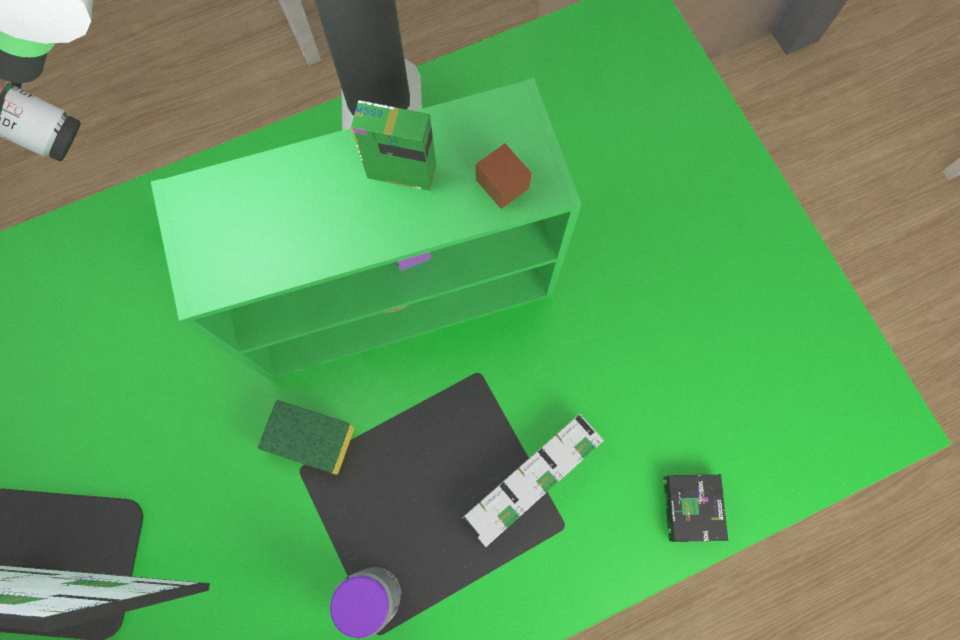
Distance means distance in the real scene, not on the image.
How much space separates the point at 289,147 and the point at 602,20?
24.72 inches

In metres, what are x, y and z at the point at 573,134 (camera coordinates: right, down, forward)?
(0.140, -0.278, 1.083)

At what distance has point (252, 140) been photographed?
3.545 ft

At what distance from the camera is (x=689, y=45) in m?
1.124

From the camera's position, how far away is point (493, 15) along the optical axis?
2.180 meters

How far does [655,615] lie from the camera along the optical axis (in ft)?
5.670

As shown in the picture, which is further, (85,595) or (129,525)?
(129,525)

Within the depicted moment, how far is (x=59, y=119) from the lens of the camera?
2.850ft

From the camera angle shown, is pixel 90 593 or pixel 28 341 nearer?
pixel 90 593

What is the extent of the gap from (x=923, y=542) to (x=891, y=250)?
76.5cm

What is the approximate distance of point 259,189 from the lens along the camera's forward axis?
72.6 centimetres

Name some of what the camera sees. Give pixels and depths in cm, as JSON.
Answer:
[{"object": "jar", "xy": [365, 602], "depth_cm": 79.2}]

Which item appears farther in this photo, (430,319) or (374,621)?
(430,319)

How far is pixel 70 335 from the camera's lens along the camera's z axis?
3.281ft

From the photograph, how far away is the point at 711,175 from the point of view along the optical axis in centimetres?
106.4

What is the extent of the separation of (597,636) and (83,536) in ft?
3.985

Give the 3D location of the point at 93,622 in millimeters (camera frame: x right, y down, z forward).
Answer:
(-477, 373, 892)

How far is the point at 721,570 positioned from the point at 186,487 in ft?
4.340
